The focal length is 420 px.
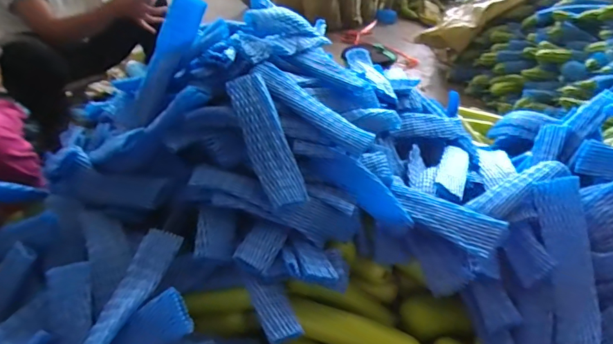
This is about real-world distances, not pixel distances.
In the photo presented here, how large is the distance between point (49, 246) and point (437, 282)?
1.892 feet

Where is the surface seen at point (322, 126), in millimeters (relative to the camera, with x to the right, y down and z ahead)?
(26, -74, 675)

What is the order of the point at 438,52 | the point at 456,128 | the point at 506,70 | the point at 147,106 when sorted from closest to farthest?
the point at 147,106, the point at 456,128, the point at 506,70, the point at 438,52

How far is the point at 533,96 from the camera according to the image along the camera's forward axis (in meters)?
1.44

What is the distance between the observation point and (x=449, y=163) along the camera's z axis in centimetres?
83.1

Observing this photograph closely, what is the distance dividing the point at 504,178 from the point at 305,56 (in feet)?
1.39

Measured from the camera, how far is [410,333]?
0.73 meters

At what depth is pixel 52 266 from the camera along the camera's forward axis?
1.848 ft

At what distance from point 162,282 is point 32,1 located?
3.543 feet

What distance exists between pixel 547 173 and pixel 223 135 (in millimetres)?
523

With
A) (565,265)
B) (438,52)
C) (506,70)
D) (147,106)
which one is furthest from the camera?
(438,52)

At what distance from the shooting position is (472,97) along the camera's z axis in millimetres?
1806

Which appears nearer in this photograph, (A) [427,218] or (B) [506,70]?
(A) [427,218]

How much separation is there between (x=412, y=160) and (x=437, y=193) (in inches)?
5.25

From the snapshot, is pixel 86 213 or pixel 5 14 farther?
pixel 5 14

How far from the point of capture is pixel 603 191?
62.3cm

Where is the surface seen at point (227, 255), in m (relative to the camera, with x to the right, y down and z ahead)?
(-0.115, 0.121, 0.612)

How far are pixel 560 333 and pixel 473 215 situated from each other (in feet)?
0.65

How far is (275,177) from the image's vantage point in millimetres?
623

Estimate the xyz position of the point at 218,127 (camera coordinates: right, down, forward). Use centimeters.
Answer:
(-13.6, -7.0, 65.6)

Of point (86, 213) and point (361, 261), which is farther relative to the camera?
point (361, 261)

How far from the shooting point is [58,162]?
67.6 centimetres

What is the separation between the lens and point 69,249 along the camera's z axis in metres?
0.58
